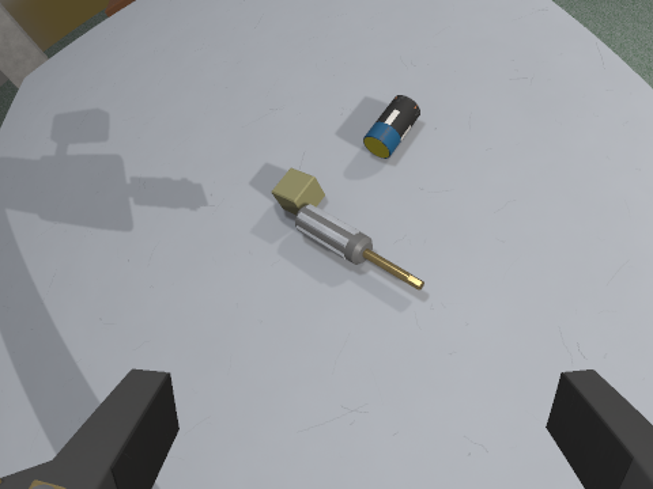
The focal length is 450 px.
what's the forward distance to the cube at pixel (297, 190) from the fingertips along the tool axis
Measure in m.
About 0.257 m.
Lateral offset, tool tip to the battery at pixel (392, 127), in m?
That's 0.040 m to the right.
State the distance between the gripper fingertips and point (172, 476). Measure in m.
Something like 0.257 m.
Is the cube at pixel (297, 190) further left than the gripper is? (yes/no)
yes
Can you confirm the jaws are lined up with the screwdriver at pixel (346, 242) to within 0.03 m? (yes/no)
yes
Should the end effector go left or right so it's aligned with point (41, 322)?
The answer is left.
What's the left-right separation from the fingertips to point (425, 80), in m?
0.079 m to the right, roughly.
